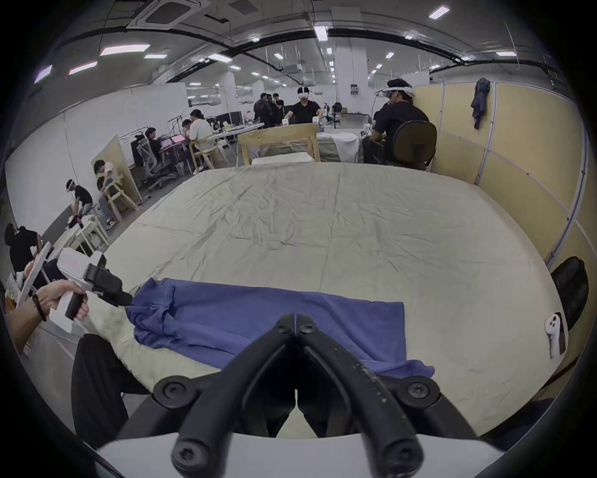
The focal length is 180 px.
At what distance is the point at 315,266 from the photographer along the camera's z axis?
0.38 meters

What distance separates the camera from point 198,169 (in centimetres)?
289.7

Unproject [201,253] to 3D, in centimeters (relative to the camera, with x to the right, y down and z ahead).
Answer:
(-27.1, 4.0, 44.5)

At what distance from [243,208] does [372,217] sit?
43.8cm

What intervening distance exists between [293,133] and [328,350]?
1.06 m

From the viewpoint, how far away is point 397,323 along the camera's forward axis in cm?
25.5

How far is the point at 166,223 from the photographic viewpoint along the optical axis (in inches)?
23.73

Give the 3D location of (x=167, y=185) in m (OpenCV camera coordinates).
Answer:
(-2.614, -1.069, 2.784)

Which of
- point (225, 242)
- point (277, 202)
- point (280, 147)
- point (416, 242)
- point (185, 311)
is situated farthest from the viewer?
point (280, 147)

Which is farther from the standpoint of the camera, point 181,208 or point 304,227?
point 181,208

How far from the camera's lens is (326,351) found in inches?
2.65

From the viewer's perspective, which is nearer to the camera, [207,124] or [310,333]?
[310,333]

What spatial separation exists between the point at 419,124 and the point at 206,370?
1685 mm

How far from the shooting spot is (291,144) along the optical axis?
5.711 feet

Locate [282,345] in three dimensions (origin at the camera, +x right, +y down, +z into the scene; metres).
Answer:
(-0.008, 0.051, 0.075)

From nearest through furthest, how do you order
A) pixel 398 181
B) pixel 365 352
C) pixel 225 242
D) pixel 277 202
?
pixel 365 352
pixel 225 242
pixel 277 202
pixel 398 181

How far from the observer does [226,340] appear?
0.25 m

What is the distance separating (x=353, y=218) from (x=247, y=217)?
1.103 ft

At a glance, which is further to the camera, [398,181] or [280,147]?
[280,147]

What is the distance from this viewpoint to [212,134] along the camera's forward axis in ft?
8.61

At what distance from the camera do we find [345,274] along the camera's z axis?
0.36m

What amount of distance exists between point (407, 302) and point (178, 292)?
0.48m

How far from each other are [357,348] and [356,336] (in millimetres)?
19
